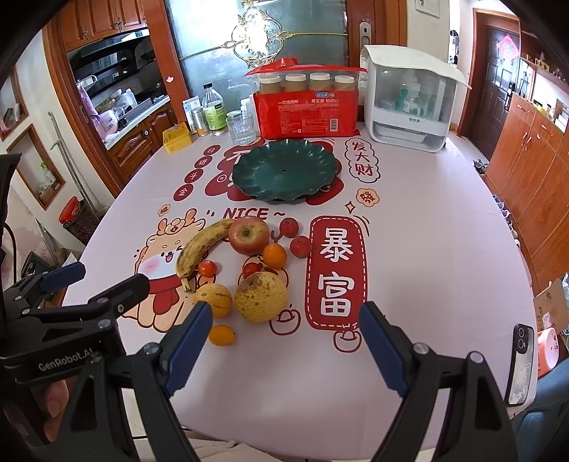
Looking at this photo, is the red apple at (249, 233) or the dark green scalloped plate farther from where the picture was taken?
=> The dark green scalloped plate
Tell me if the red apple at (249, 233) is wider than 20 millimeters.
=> Yep
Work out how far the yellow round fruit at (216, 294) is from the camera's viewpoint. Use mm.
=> 266 millimeters
